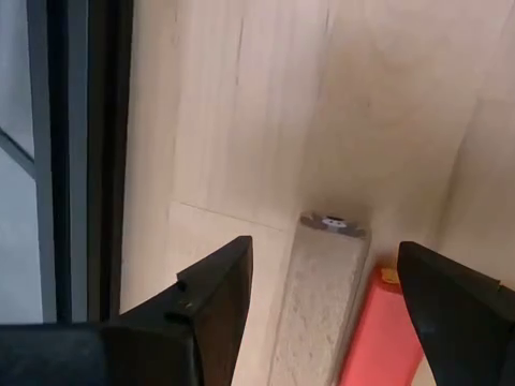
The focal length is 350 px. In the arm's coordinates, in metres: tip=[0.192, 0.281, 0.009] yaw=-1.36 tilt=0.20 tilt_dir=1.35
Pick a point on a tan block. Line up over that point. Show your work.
Tan block: at (320, 295)
Spot straight below the gripper: (337, 247)
Gap right in the image ≈ -0.005 m
Gap up in the image ≈ -0.019 m
Image right, in the arm's axes = (cos(yaw), sin(yaw)) = (cos(-1.36), sin(-1.36)) = (0.209, -0.978)
Image up, in the arm's axes = (-sin(yaw), cos(yaw)) = (0.978, 0.209)
Move = gap right × image right + gap up × image up = -0.005 × (0.209, -0.978) + (-0.019) × (0.978, 0.209) = (-0.020, 0.001) m
New position = tip + move = (0.192, 0.281) + (-0.020, 0.001) = (0.172, 0.282) m
Distance to move = √((-0.020)² + 0.001²) = 0.02002 m
Lined up before moving (within 0.02 m)? 0.02002 ≥ 0.02, so no
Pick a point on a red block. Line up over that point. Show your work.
Red block: at (380, 332)
Spot straight below the gripper: (337, 247)
Gap right in the image ≈ 0.016 m
Gap up in the image ≈ -0.032 m
Image right, in the arm's axes = (cos(yaw), sin(yaw)) = (cos(-1.36), sin(-1.36)) = (0.209, -0.978)
Image up, in the arm's axes = (-sin(yaw), cos(yaw)) = (0.978, 0.209)
Move = gap right × image right + gap up × image up = 0.016 × (0.209, -0.978) + (-0.032) × (0.978, 0.209) = (-0.028, -0.022) m
New position = tip + move = (0.192, 0.281) + (-0.028, -0.022) = (0.164, 0.259) m
Distance to move = √((-0.028)² + (-0.022)²) = 0.036 m
Lined up before moving (within 0.02 m)? 0.036 ≥ 0.02, so no
